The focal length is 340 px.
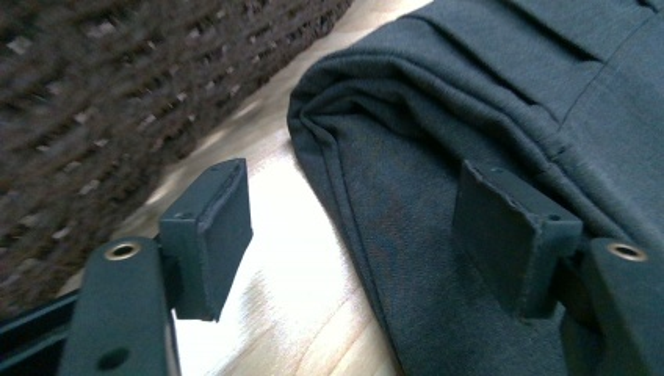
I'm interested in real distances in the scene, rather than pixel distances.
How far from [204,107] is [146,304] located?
9.7 cm

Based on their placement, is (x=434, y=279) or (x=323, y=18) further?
(x=323, y=18)

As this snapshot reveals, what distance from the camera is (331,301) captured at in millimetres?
124

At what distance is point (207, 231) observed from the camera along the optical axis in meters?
0.073

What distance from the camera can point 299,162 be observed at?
0.145 meters

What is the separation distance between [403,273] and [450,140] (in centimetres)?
5.4

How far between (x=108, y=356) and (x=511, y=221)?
0.268 feet

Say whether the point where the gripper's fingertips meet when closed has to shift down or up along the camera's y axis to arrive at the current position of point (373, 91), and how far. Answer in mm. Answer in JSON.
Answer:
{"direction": "up", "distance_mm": 41}

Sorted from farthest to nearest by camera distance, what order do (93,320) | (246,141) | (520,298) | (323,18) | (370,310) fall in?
(323,18), (246,141), (370,310), (520,298), (93,320)

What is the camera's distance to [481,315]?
0.336 ft

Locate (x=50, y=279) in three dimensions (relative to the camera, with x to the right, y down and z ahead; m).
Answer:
(-0.090, 0.029, 0.108)

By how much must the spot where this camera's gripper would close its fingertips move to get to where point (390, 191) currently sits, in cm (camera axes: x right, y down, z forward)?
(1.2, -0.1, 1.5)

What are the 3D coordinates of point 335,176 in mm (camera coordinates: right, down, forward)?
(1, -5, 132)

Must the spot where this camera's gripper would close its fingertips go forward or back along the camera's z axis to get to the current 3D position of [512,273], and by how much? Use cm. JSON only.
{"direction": "back", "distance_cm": 3.3}

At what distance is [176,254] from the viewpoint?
0.238ft

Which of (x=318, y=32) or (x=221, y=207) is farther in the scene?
(x=318, y=32)

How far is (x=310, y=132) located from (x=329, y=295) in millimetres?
67

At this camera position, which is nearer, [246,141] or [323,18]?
[246,141]

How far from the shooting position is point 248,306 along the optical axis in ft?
0.395

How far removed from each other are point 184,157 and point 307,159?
0.172 feet

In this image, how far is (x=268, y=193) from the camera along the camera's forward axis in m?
0.140

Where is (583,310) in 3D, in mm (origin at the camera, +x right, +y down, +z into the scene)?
(49, 24, 65)

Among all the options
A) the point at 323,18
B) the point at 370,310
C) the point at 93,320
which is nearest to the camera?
the point at 93,320

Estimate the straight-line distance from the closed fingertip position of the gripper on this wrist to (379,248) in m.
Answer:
0.020

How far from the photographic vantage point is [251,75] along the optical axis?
0.499 feet

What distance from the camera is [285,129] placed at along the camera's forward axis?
15.4cm

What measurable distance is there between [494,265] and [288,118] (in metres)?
0.103
